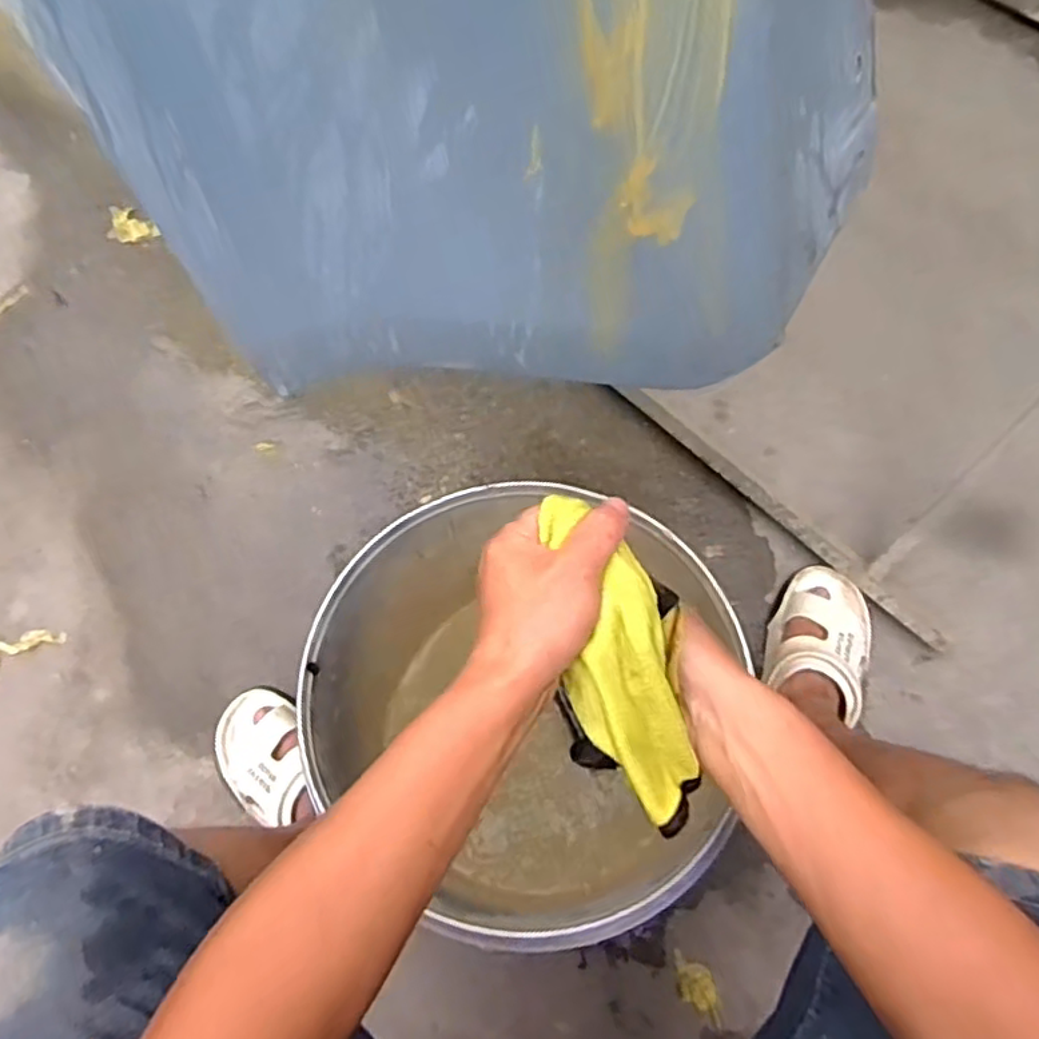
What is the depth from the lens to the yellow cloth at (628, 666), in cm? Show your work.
Edges: (580, 499), (660, 832)
Physical size across the view ≈ 17.6 cm
Apparent size = √((660 − 580)² + (832 − 499)²) = 342 px
Focal length ≈ 760 px
Distance from the camera = focal length × physical size ÷ apparent size = 760 × 17.6 ÷ 342 = 39.1 cm
